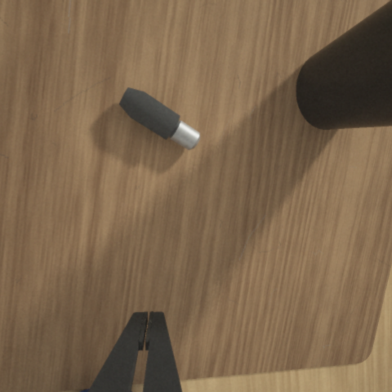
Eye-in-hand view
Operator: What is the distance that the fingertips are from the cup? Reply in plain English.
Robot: Looks like 13.5 cm.
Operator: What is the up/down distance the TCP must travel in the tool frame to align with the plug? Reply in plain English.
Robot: Go 8.4 cm up.
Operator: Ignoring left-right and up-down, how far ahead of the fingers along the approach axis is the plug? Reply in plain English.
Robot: Roughly 1.9 cm ahead of the tips.
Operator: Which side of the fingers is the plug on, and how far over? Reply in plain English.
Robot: Estimate: 0.4 cm to the right.
